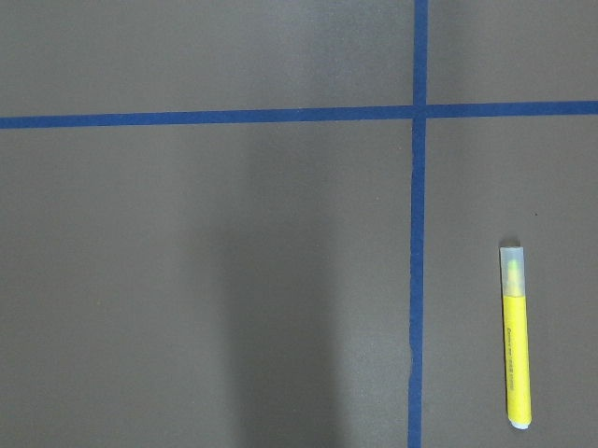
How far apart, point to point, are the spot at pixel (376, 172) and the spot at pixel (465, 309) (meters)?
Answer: Around 0.127 m.
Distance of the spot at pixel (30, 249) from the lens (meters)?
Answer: The spot at pixel (30, 249) sits about 0.381 m away.
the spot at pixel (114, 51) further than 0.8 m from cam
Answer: No
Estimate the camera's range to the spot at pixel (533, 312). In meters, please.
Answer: 0.328 m.
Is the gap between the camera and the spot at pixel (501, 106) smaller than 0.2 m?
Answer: No
